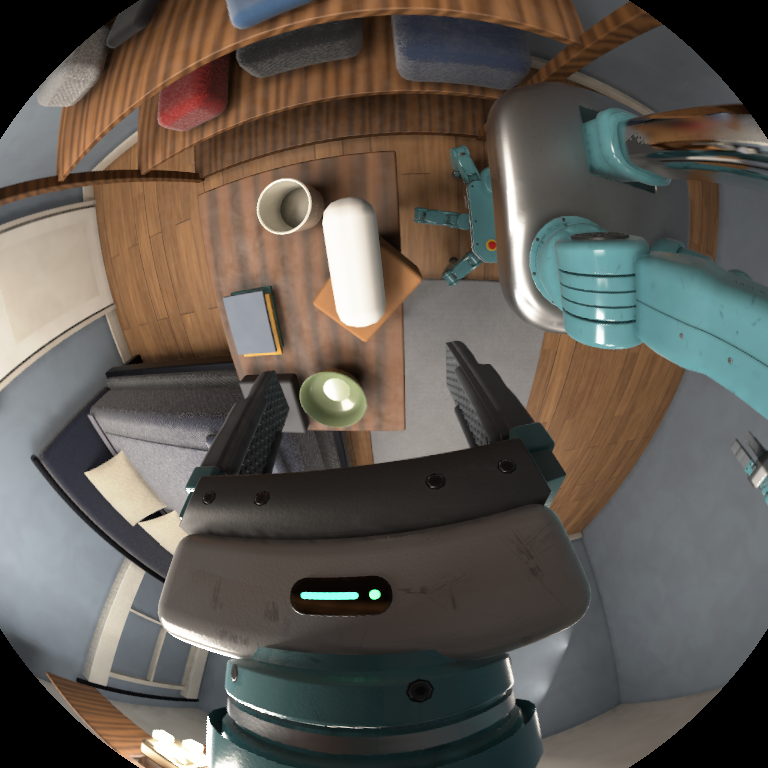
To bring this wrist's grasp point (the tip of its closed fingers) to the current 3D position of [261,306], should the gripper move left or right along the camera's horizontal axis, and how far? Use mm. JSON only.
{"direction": "left", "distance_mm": 220}

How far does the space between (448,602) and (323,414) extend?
593 mm

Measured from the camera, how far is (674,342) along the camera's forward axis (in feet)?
0.414

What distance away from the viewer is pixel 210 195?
373mm

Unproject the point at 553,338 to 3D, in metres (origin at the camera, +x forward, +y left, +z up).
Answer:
(1.371, -0.984, 0.264)

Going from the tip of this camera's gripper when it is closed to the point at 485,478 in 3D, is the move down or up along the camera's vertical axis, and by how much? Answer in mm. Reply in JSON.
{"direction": "down", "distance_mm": 26}

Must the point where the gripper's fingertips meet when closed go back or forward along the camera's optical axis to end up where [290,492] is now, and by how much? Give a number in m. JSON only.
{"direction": "back", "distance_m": 0.091}

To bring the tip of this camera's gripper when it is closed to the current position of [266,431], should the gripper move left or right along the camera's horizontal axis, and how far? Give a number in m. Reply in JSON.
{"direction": "left", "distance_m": 0.045}

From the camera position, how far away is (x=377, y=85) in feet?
1.526

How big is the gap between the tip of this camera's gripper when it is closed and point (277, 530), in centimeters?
10.8

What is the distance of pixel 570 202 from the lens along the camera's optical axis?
290 millimetres

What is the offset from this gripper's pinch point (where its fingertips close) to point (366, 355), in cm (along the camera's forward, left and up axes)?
(40.2, 2.3, 5.4)

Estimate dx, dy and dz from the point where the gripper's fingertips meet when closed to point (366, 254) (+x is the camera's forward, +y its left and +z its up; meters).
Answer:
(0.152, 0.009, 0.152)

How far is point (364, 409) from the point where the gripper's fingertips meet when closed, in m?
0.419

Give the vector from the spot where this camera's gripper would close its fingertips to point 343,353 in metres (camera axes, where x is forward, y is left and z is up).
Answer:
(0.403, 0.071, 0.059)

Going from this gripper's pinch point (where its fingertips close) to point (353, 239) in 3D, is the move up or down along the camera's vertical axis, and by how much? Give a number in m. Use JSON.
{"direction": "up", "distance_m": 0.167}

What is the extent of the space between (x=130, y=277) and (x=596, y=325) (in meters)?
2.337

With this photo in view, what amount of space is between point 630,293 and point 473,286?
3.802 ft

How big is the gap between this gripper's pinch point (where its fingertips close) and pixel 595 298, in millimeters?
224

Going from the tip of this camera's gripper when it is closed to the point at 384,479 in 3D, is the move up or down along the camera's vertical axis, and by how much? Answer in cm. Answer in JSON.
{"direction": "down", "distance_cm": 2.6}
